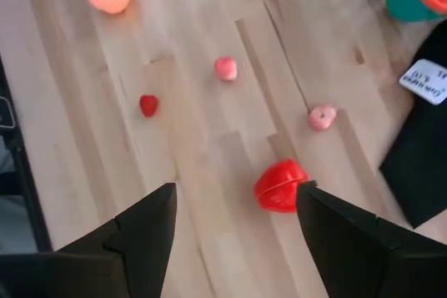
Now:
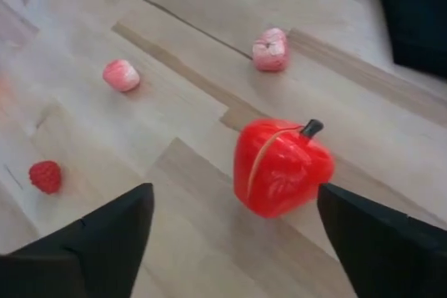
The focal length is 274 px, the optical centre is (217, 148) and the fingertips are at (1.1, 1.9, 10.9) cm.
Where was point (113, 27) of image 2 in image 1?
[236, 20]
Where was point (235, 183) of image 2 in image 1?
[257, 184]
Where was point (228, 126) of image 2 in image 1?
[270, 143]
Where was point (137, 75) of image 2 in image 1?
[235, 74]
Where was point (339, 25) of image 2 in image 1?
[368, 124]
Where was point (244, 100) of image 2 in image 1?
[288, 134]
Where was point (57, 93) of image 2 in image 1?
[176, 47]
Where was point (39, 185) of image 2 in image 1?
[143, 110]
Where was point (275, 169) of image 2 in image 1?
[282, 193]
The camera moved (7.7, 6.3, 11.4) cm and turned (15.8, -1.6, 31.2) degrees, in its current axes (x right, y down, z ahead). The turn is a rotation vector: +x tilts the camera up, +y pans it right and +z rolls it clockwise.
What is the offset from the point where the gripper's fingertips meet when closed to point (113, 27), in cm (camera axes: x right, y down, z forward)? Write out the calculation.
Same point in image 1: (236, 20)
Lens distortion: small
Corrected for the turn = (236, 20) rotated by (-15.8, 1.6, -31.2) degrees = (197, 106)
Shift in x = 197 - 113 = 84 px
Pixels from centre = 197 - 217 = -20 px
Depth = (focal length * move right - pixels from centre * move ahead) / shift = (274 * 7.7 - (-20) * 11.4) / 84 = (2109.8 - (-228)) / 84 = 2337.8 / 84 = 27.8 cm
Right of the camera ≈ -10.8 cm
Down from the camera ≈ -12.5 cm
Offset = (right, down, depth) - fingertips = (-10.8, -12.5, 27.8) - (1.1, 1.9, 10.9) = (-11.9, -14.4, 16.9) cm
Would the fingertips close on that exact spot? no
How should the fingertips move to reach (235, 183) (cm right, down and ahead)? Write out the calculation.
Same point in image 1: (257, 184)
Lens distortion: small
Corrected for the turn = (257, 184) rotated by (-15.8, 1.6, -31.2) degrees = (302, 231)
Shift in x = 302 - 235 = 67 px
Pixels from centre = 302 - 217 = 85 px
Depth = (focal length * move right - pixels from centre * move ahead) / shift = (274 * 7.7 - 85 * 11.4) / 67 = (2109.8 - 969) / 67 = 1140.8 / 67 = 17.0 cm
Right of the camera = (x - centre x) * depth / focal length = (235 - 217) * 17.0 / 274 = 1.1 cm
Down from the camera = (y - centre y) * depth / focal length = (183 - 148) * 17.0 / 274 = 2.2 cm
Offset = (right, down, depth) - fingertips = (1.1, 2.2, 17.0) - (1.1, 1.9, 10.9) = (0.0, 0.3, 6.1) cm
Would the fingertips close on that exact spot? no
